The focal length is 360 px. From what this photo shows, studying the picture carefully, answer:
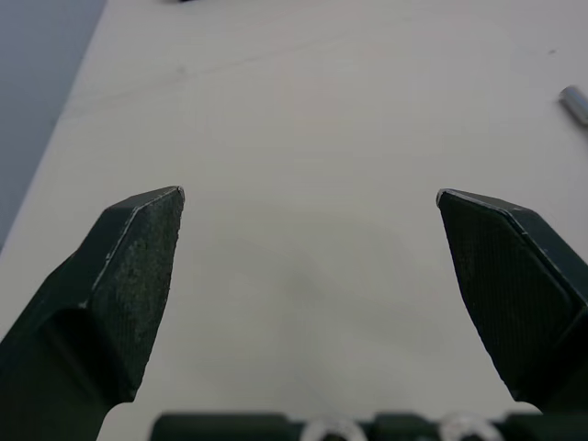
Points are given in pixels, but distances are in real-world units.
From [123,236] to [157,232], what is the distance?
15 mm

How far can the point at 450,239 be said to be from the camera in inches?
3.65

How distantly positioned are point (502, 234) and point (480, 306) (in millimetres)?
18

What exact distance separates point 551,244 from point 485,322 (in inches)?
0.87

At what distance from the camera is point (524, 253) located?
64mm

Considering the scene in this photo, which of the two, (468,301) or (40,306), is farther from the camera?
(468,301)

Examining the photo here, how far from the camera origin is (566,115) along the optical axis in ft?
0.76

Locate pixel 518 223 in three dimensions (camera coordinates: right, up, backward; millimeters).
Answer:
(42, -1, -67)

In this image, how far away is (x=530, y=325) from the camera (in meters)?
0.06

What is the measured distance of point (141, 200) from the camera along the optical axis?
77mm

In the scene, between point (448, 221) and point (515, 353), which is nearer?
point (515, 353)

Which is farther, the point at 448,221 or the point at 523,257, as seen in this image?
the point at 448,221

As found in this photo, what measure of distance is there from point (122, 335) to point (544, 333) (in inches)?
2.85

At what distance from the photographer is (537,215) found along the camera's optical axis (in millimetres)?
70

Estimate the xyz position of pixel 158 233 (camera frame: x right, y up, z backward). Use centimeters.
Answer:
(-3.0, -0.3, -7.9)

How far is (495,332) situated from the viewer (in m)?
0.07

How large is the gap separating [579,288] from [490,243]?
20mm

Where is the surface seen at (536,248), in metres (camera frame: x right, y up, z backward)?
(0.043, -0.005, -0.063)

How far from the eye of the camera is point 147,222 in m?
0.07

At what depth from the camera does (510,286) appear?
0.07 metres

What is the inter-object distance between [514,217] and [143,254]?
0.07 m
